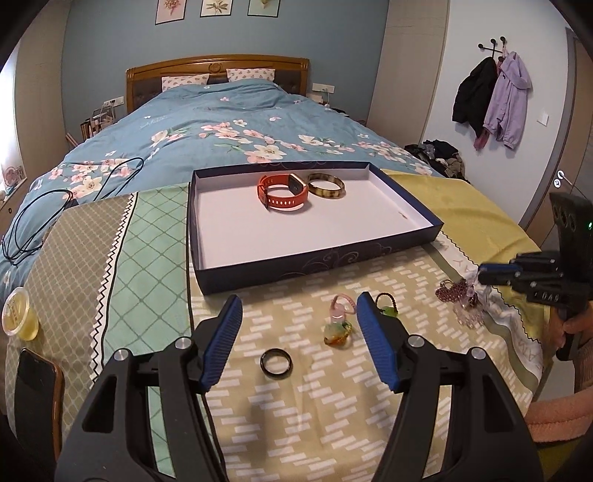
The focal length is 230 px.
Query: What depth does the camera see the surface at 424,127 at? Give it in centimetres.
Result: Maybe 170.7 centimetres.
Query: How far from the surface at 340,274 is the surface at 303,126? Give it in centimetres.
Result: About 99.5 centimetres apart.
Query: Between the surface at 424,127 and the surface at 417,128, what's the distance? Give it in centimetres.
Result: About 8.3 centimetres, straight-line.
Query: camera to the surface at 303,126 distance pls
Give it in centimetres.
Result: Approximately 102.3 centimetres.
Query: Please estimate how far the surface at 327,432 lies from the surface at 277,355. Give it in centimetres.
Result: Best guess: 6.9 centimetres.
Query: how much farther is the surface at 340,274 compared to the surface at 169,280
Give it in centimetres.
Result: It's 3.7 centimetres farther away.
